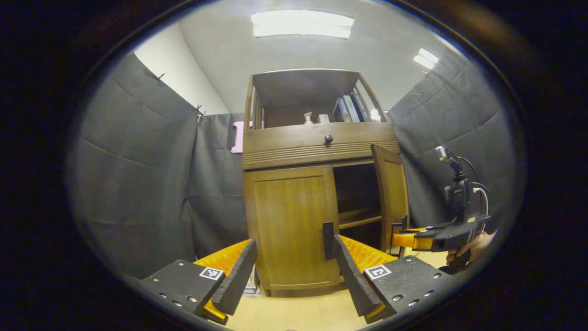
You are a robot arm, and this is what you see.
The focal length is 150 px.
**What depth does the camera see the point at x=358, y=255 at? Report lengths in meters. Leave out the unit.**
0.087

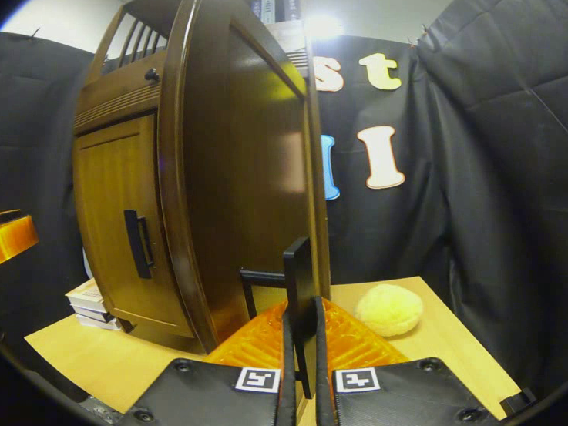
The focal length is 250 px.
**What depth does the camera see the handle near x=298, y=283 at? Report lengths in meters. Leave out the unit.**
0.110

